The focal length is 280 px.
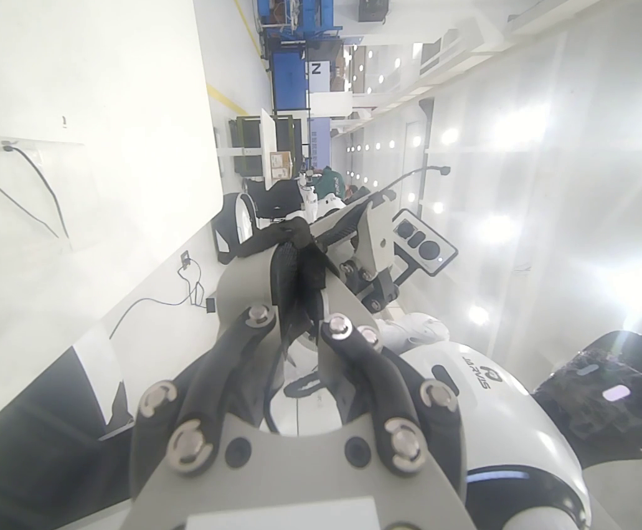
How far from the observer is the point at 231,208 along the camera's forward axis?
2.53 meters

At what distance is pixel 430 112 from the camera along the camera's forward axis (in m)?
5.55

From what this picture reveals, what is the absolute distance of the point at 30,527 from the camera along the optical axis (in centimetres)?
48.7

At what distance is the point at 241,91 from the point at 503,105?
3838 mm

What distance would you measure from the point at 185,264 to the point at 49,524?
5.436 ft

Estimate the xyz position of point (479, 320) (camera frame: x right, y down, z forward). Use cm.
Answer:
(259.9, 89.8, 481.6)

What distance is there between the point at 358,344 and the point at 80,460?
0.82 metres

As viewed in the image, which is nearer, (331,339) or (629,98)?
(331,339)

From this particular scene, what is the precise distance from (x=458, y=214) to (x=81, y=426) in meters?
5.49

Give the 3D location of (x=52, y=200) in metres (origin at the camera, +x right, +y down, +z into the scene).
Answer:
(-0.259, -0.062, 0.249)

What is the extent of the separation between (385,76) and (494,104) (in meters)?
2.75

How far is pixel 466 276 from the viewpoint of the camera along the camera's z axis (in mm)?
4998

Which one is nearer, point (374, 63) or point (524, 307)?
point (524, 307)

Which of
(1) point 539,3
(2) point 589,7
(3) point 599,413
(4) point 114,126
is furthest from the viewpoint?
(1) point 539,3

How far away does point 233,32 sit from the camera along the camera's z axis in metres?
3.56

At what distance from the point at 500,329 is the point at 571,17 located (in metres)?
4.08

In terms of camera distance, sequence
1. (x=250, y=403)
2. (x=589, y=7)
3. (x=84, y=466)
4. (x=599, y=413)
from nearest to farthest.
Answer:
1. (x=250, y=403)
2. (x=599, y=413)
3. (x=84, y=466)
4. (x=589, y=7)

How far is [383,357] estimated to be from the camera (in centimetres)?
8.4

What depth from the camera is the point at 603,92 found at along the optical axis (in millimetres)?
3122

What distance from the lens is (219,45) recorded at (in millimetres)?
2974

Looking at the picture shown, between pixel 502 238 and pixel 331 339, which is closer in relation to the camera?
pixel 331 339

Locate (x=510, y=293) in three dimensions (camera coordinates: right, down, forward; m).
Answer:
(2.773, 0.394, 4.299)

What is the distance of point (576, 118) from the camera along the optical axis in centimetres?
336.3
